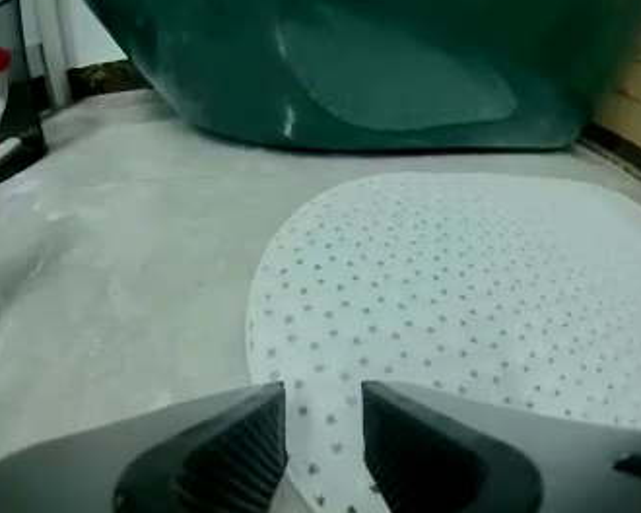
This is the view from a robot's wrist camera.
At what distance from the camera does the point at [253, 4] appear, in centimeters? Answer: Approximately 21.5 centimeters.
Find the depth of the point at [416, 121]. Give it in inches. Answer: Approximately 13.9 inches.
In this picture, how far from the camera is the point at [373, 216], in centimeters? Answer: Approximately 27.7 centimeters.
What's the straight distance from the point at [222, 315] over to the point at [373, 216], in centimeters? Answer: Approximately 16.6 centimeters.
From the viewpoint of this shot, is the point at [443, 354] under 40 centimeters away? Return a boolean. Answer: True
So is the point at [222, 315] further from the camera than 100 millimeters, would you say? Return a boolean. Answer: True
